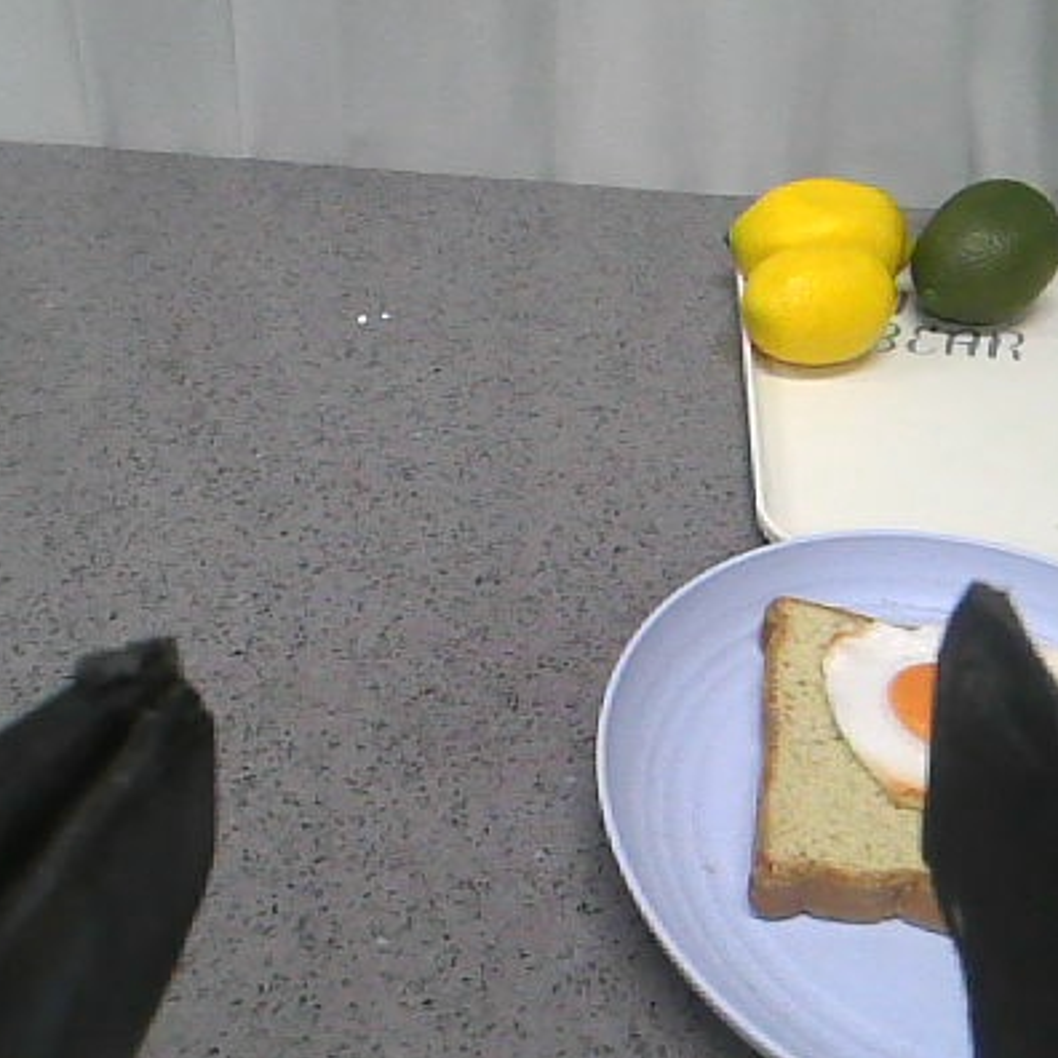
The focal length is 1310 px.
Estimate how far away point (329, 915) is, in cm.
36.6
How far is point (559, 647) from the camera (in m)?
0.459
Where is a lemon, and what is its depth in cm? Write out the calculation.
Pixel: (816, 303)
Edges: (741, 305), (896, 305)
Size in pixels = 896 - 741 = 155 px
True size ≈ 7.1 cm
Distance = focal length * true size / size in pixels = 1310 * 7.1 / 155 = 60.0 cm
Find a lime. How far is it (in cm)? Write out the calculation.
Pixel: (992, 244)
Edges: (927, 313), (1042, 198)
Size in pixels = sqrt((1042 - 927)^2 + (313 - 198)^2) = 163 px
True size ≈ 7.6 cm
Distance = focal length * true size / size in pixels = 1310 * 7.6 / 163 = 61.1 cm
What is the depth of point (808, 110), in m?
0.762
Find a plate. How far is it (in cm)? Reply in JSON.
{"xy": [856, 1005], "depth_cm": 35.1}
